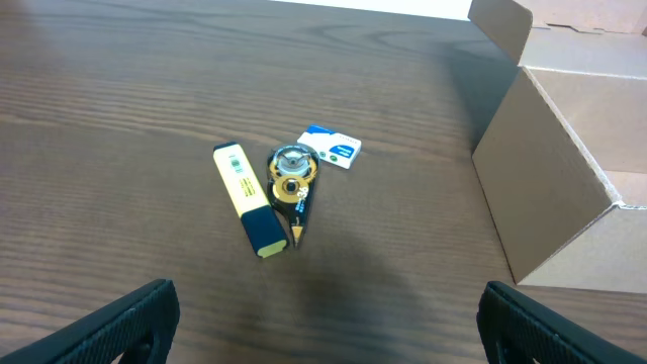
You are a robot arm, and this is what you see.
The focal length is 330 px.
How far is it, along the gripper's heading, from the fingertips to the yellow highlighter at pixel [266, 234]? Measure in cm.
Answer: The yellow highlighter at pixel [266, 234] is 12.4 cm ahead.
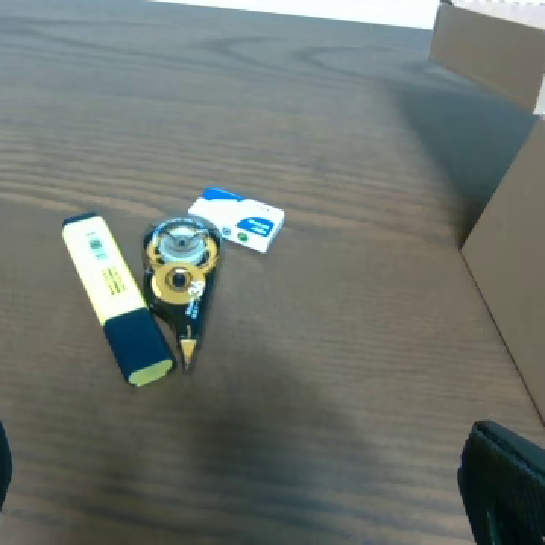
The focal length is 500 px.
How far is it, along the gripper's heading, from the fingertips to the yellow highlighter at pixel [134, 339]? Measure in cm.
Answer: The yellow highlighter at pixel [134, 339] is 12.9 cm ahead.
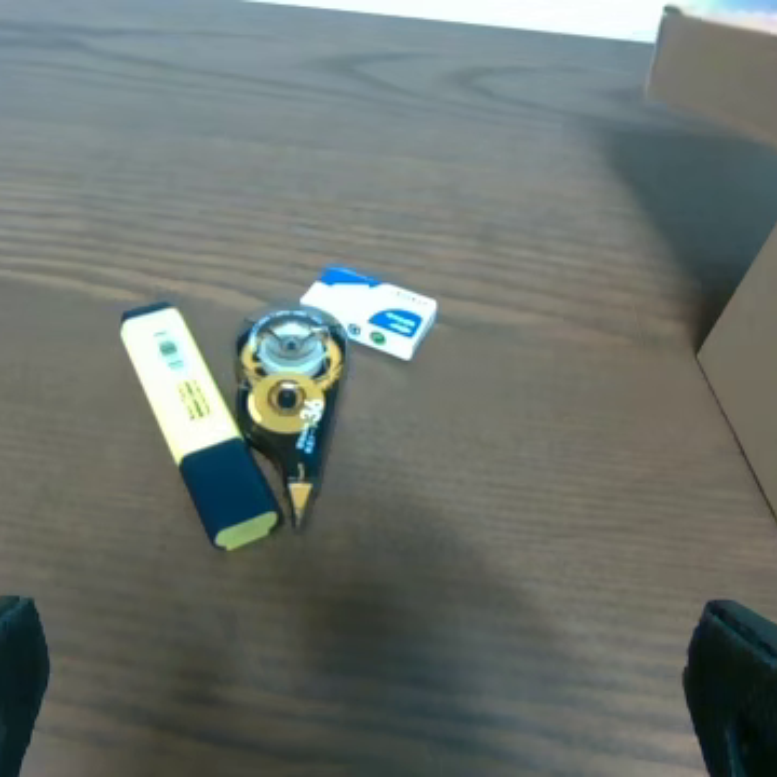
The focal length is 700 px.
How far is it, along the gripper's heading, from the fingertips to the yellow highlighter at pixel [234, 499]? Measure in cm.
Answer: The yellow highlighter at pixel [234, 499] is 12.4 cm ahead.
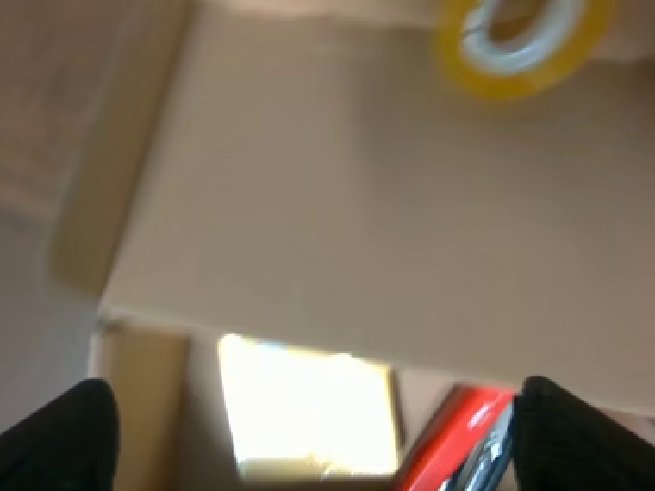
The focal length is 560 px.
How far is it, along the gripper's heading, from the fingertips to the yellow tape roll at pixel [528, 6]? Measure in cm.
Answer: The yellow tape roll at pixel [528, 6] is 12.1 cm ahead.
